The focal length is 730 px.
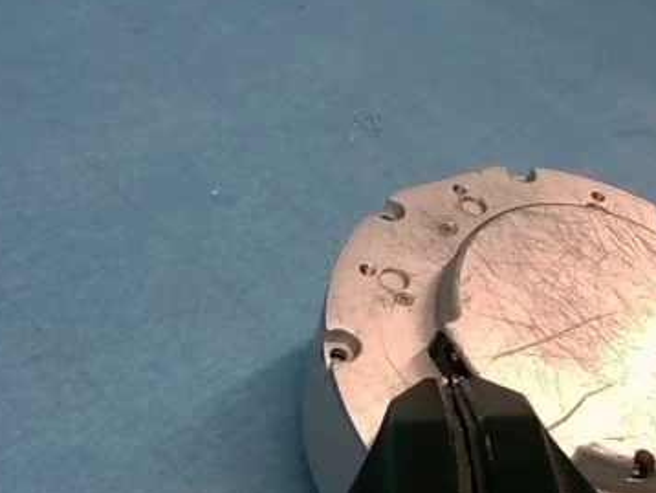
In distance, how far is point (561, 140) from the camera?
0.25m

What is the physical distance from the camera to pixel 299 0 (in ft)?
0.88

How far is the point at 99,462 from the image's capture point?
0.13 meters

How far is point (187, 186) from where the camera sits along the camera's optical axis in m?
0.18

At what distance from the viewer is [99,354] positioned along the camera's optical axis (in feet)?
0.47

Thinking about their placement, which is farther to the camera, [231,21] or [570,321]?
[231,21]

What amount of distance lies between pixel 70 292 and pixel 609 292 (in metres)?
0.11

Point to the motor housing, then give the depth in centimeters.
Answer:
(345, 411), 10.5 centimeters

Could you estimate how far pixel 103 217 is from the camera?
0.17m

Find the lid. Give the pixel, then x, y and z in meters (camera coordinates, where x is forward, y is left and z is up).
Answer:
[603, 343], at (0.116, -0.046, -0.016)

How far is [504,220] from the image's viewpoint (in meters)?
0.13

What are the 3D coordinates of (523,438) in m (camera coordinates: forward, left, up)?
(0.074, -0.021, -0.021)

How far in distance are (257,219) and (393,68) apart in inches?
3.90

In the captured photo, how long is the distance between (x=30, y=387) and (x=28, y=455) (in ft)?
0.05

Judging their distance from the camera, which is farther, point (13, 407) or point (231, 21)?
point (231, 21)

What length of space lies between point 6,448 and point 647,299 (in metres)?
0.12

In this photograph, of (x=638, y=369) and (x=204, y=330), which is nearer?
(x=638, y=369)

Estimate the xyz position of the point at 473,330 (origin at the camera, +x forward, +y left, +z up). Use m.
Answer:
(0.112, -0.023, -0.014)

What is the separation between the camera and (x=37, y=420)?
0.13 meters
